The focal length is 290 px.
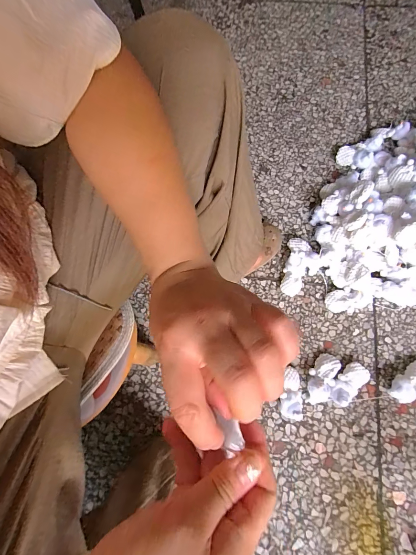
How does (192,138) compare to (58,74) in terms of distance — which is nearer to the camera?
(58,74)

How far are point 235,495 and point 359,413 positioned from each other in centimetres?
44.8

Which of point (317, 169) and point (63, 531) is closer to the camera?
point (63, 531)

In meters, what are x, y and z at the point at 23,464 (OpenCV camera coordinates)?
(-0.155, 0.160, 0.281)

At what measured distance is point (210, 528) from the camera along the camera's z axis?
0.157 meters

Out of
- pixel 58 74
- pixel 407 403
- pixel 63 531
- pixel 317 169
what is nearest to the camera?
pixel 58 74

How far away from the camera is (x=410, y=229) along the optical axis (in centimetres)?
47.0

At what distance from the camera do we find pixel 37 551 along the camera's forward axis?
26.4cm

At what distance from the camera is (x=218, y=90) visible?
0.947 ft

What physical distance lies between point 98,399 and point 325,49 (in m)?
1.072

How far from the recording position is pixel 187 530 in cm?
15.3

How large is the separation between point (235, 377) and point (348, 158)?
691mm

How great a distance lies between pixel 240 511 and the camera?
0.171 meters

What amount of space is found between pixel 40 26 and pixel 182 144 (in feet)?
0.472

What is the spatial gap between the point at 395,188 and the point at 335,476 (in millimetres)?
586

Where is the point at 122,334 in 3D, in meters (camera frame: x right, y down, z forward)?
(-0.122, 0.083, 0.455)

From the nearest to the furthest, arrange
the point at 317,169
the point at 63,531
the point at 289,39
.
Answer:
the point at 63,531, the point at 317,169, the point at 289,39

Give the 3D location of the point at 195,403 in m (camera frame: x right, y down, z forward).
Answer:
(-0.005, 0.068, 0.161)

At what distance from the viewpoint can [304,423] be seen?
1.705 ft

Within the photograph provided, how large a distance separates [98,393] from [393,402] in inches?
19.99

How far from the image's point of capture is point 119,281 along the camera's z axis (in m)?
0.357

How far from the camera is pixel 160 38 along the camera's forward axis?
10.60 inches

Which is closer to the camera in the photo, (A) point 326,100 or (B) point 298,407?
(B) point 298,407
